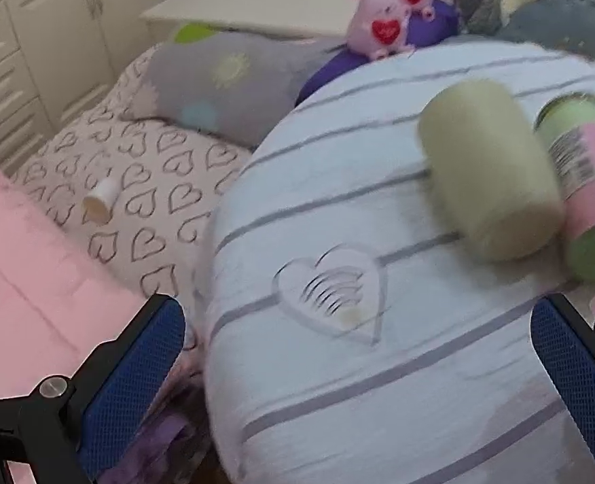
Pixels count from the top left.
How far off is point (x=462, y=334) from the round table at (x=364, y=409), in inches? approximately 2.6 in
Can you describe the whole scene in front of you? You are in what looks like a bedroom, facing a rounded surface covered in pale cloth with grey stripes, with a pale green cylinder and a green and pink container lying on the right. Behind it on the left is a bed with a heart-patterned sheet, a grey pillow and some pink fabric. A pink plush toy sits near the top, and pale cabinets stand in the top left corner.
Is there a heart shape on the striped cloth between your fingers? Yes, there is one.
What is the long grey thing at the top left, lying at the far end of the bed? It looks like a grey pillow or cushion with a sun pattern on it.
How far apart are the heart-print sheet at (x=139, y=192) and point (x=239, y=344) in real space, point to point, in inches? approximately 32.5 in
